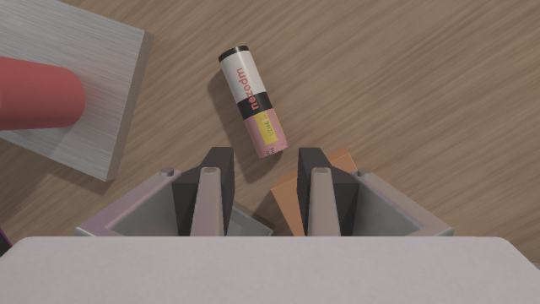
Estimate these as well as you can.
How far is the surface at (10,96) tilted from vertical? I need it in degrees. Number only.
0
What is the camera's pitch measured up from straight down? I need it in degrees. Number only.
12
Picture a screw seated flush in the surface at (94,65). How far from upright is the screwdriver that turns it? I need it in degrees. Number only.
0
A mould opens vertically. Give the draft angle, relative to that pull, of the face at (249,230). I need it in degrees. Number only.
90
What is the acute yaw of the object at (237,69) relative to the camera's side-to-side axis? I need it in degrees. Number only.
67
